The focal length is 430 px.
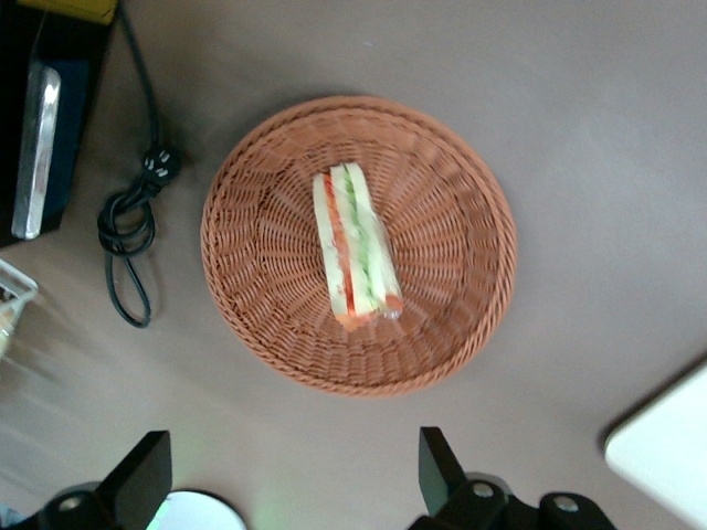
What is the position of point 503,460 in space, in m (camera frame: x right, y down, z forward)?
(0.180, 0.234, 0.523)

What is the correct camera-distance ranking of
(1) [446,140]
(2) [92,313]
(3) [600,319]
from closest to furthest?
(1) [446,140], (3) [600,319], (2) [92,313]

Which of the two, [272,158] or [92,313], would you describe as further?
[92,313]

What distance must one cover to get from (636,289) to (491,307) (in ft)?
0.523

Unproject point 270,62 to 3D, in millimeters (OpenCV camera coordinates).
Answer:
(-80, -192, 393)

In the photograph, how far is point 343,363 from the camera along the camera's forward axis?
1.516 ft

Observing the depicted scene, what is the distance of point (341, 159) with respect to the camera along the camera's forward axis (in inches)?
15.97

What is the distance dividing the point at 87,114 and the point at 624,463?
70.1cm

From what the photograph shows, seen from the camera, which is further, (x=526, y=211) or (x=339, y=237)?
(x=526, y=211)

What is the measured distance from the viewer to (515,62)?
367 millimetres

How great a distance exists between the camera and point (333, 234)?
368 mm

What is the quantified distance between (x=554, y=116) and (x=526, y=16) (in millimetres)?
86

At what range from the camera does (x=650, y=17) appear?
343mm

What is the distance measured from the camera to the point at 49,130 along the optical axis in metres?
0.336

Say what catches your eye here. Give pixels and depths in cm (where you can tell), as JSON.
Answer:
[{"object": "coiled black cable", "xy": [127, 237]}, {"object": "cream-beige tray", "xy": [668, 448], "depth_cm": 48.1}, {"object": "sandwich", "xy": [356, 260], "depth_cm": 34.7}, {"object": "round reddish-brown wicker basket", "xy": [442, 221], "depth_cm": 41.2}]

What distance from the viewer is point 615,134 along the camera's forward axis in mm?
376

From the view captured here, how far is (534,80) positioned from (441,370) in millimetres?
278

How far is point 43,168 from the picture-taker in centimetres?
34.7
